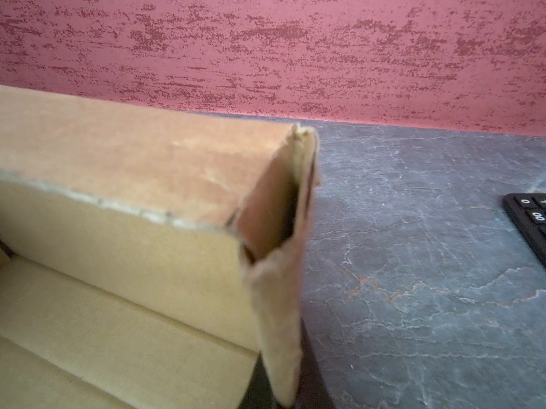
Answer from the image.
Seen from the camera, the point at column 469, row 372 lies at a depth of 15.8 cm.
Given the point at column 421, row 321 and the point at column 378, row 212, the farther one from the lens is the point at column 378, row 212.
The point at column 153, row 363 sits 16.6 cm from the camera.
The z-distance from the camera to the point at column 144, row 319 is 18.2 cm.
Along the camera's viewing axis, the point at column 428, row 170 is 31.1 cm out.
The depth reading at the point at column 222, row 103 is 46.7 cm.
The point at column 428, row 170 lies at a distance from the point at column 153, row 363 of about 36.4 cm.
